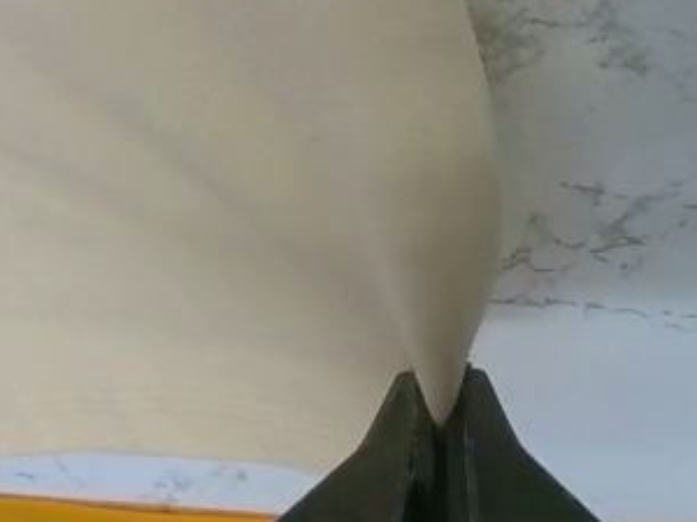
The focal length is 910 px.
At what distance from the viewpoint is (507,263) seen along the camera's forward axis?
0.18 metres

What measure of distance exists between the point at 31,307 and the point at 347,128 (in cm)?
11.6

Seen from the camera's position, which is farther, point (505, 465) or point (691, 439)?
point (691, 439)

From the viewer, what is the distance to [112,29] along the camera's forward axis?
18.1 centimetres

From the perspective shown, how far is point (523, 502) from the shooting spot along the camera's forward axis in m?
0.09

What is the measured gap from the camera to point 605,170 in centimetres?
16.0

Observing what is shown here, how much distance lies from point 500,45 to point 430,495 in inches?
3.39

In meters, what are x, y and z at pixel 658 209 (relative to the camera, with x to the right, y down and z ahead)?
(0.057, -0.009, 0.161)

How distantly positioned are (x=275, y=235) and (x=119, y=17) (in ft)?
0.17

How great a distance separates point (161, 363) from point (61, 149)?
0.207 ft

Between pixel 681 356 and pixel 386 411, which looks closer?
pixel 386 411

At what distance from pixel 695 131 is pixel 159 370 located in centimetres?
15.2

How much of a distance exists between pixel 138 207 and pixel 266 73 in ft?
0.18

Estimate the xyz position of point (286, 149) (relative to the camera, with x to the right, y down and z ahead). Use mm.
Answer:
(-12, -22, 182)

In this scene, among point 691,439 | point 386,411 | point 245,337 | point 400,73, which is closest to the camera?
point 386,411

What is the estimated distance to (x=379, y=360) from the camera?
0.690 ft

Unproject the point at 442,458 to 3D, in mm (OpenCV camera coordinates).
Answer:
(11, 23, 104)

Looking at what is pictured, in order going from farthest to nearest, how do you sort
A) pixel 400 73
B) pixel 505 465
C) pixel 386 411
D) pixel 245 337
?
1. pixel 245 337
2. pixel 400 73
3. pixel 386 411
4. pixel 505 465

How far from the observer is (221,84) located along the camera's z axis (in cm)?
17.9

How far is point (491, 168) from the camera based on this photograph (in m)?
0.17

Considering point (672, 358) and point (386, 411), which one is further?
point (672, 358)

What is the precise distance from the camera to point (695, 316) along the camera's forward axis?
6.74 inches

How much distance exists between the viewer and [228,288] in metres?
0.21
